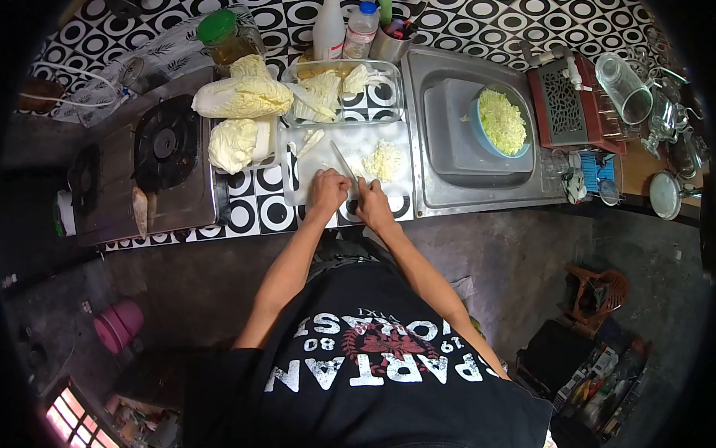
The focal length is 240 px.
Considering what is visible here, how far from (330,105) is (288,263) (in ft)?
1.268

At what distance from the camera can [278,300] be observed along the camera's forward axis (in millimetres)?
334

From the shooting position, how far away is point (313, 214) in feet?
1.540

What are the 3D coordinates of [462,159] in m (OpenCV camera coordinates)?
(0.283, -0.174, 0.578)

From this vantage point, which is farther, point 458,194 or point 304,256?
point 458,194

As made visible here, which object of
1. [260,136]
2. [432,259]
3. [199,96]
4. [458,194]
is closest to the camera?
[199,96]

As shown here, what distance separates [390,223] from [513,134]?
1.415 feet

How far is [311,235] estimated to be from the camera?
44.1 cm

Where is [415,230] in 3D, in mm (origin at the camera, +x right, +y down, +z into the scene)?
(364, 40, 1462)

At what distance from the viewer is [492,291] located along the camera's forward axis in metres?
1.614

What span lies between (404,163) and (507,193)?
0.364 meters

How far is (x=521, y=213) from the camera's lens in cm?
158.8

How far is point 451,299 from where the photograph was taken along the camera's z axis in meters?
0.381

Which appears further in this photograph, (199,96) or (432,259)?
(432,259)

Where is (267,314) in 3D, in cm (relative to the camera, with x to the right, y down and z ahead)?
(-13.0, 13.0, 30.4)

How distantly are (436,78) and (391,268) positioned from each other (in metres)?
0.585

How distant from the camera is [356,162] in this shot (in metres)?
0.570

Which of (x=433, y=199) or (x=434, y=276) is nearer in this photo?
(x=434, y=276)

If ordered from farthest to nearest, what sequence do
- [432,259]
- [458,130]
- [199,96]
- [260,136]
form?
[432,259]
[458,130]
[260,136]
[199,96]

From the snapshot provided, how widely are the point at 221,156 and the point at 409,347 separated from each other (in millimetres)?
457

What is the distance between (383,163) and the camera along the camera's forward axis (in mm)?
568

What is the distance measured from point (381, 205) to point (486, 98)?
408 millimetres

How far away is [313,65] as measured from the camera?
1.657ft
